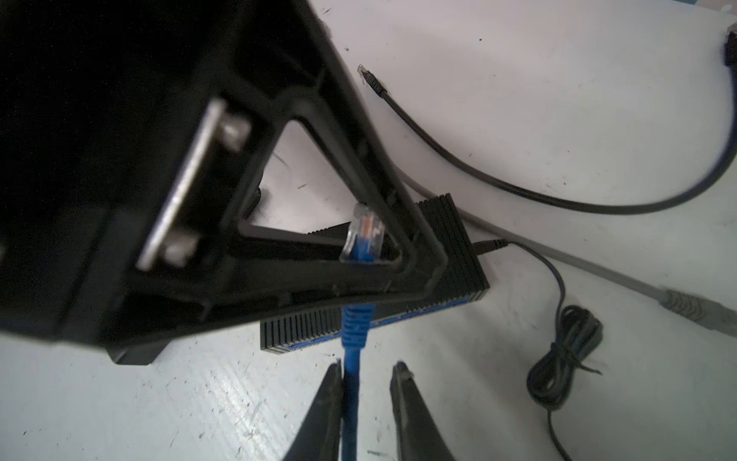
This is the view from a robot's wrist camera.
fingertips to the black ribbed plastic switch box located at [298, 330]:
7.3 centimetres.
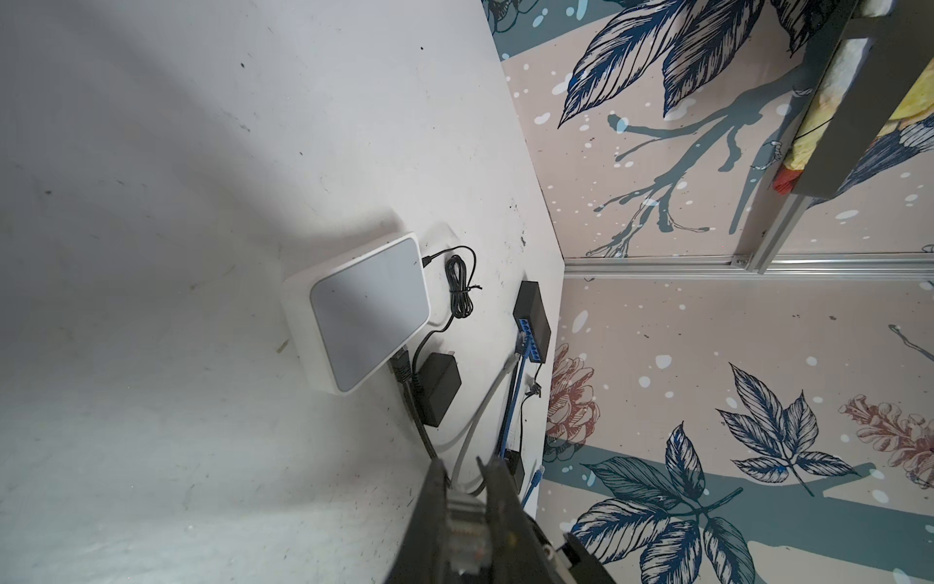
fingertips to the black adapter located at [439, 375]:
19.2 centimetres.
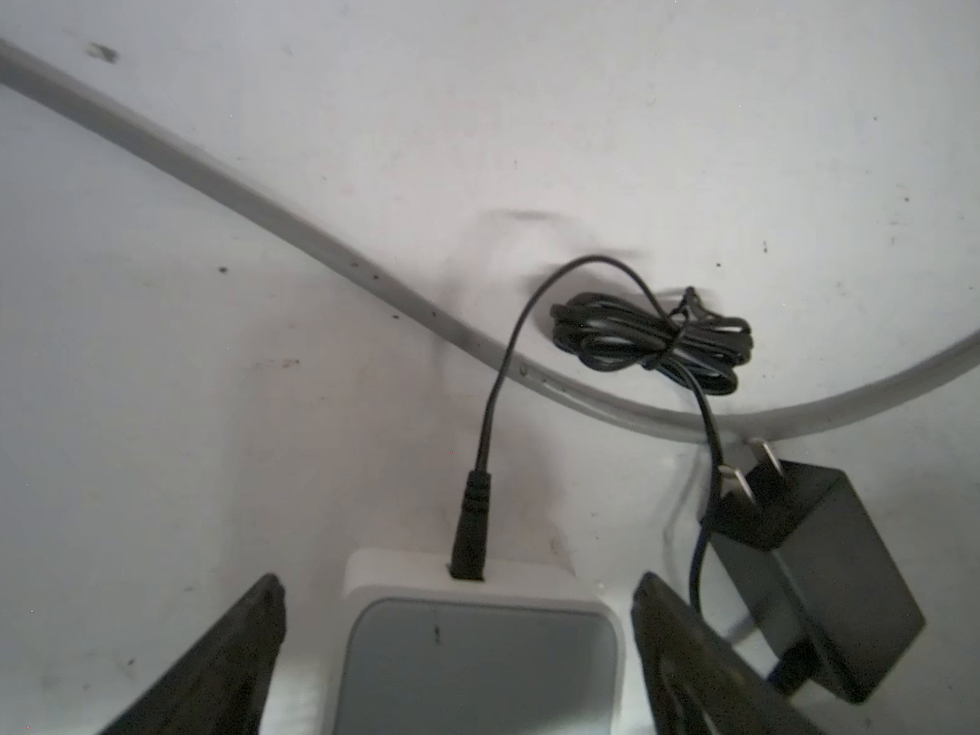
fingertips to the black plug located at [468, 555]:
1.2 centimetres.
